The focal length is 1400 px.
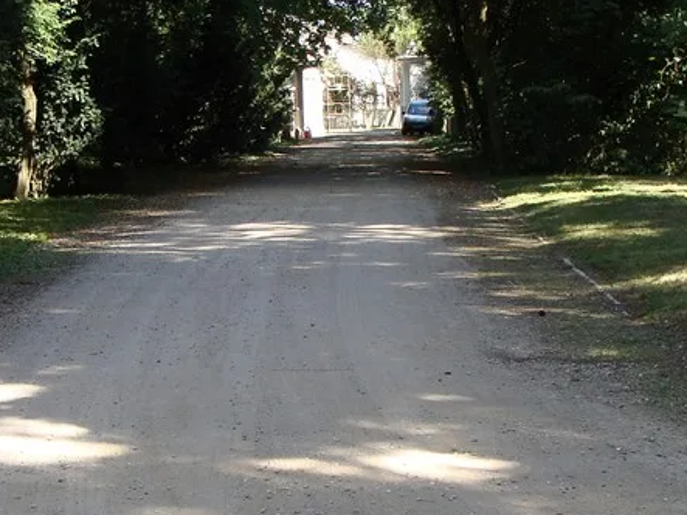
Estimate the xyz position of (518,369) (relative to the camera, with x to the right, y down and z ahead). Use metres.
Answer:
(1.15, 0.74, 9.22)

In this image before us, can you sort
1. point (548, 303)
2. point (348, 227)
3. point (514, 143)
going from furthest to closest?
1. point (514, 143)
2. point (348, 227)
3. point (548, 303)

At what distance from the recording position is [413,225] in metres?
18.2

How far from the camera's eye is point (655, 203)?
62.0 feet

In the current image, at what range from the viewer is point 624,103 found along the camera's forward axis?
84.4 ft

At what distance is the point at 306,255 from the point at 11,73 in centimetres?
458

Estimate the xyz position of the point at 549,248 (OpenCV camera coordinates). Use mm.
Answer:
(2255, -90, 15468)

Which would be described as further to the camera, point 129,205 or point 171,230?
point 129,205

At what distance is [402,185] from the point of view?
84.3ft

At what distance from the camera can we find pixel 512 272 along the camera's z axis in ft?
44.9

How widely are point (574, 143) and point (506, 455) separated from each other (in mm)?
19200

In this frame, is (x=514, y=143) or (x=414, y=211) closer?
(x=414, y=211)

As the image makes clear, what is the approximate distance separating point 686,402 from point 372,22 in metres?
28.2

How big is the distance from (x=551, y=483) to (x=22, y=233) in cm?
1244

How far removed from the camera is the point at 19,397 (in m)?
8.60

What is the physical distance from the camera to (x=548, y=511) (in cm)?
629

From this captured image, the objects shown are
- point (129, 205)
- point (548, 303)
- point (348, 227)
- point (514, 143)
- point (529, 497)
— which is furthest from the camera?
point (514, 143)

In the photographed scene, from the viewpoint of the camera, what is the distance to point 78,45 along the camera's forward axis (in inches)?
910

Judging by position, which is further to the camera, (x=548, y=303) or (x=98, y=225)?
(x=98, y=225)

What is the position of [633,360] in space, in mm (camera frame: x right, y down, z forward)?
(1937, 693, 9458)

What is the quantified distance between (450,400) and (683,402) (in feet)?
4.42

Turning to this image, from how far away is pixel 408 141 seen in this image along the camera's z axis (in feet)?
164

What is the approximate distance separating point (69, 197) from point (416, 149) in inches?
780
